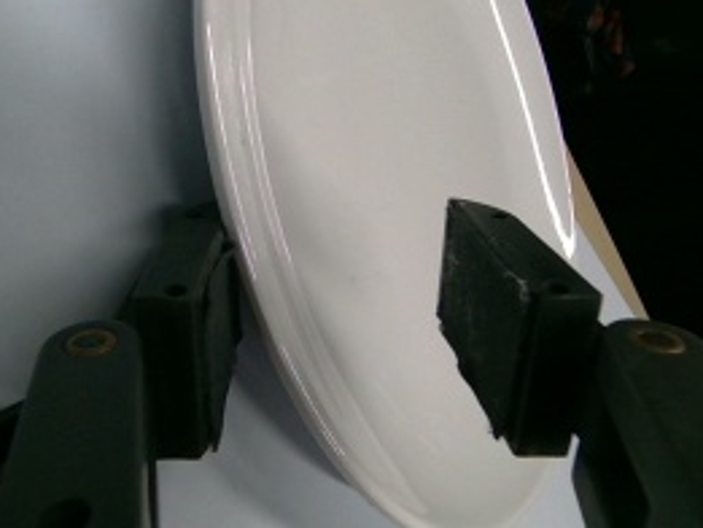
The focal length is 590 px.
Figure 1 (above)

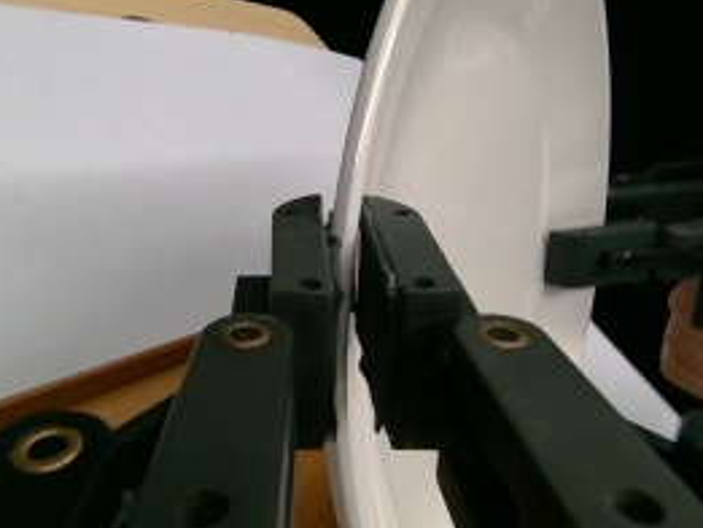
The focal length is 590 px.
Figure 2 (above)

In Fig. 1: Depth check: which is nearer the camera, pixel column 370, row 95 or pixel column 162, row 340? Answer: pixel column 162, row 340
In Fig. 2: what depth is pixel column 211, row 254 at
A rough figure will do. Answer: 29 centimetres
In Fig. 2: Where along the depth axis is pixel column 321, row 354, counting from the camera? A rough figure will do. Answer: 8 centimetres
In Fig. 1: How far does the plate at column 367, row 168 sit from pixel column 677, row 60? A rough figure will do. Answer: 123 centimetres
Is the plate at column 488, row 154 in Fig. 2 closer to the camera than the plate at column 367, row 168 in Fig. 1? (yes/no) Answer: no
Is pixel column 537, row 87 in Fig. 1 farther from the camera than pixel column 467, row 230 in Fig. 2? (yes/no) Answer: yes
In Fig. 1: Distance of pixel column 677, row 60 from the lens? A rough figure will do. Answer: 115 centimetres
